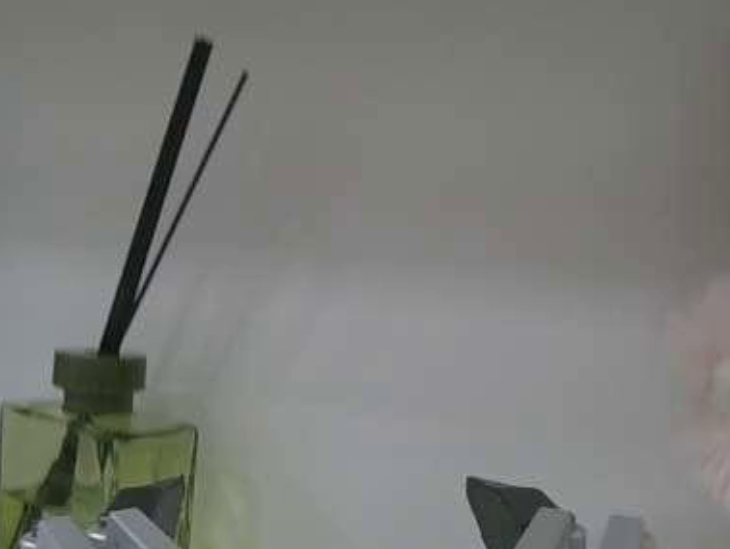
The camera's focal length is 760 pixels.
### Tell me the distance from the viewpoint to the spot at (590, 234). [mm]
348 mm

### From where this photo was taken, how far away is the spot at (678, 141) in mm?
337 mm

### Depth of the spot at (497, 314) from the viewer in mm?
359 mm

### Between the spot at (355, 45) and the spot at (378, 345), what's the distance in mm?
149 mm

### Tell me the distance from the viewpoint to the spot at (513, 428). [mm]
353 mm

